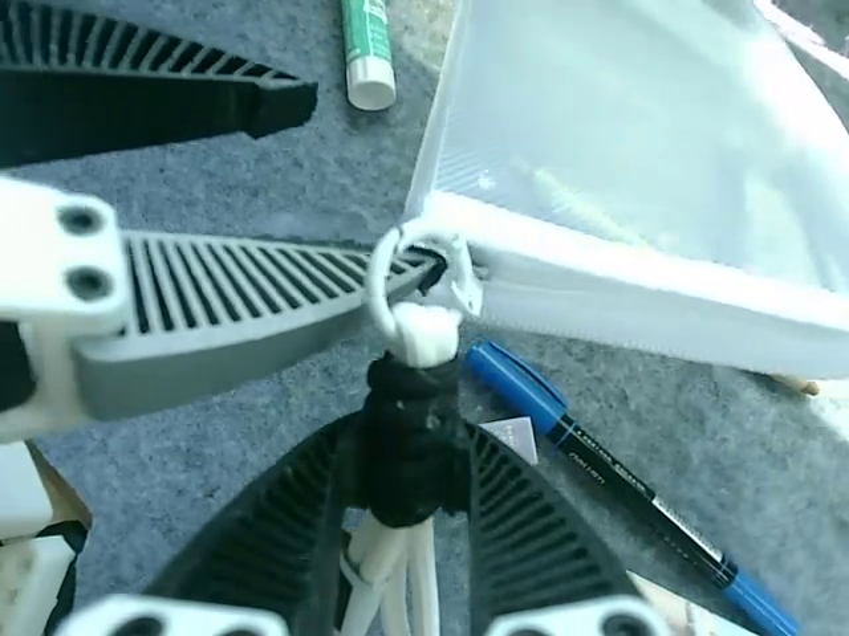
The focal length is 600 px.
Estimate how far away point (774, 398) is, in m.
0.222
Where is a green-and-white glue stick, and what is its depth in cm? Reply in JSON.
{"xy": [369, 72], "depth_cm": 24.3}
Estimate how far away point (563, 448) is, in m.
0.210
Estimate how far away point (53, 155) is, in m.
0.113
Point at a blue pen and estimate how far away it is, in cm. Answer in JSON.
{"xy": [491, 363], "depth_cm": 21.6}
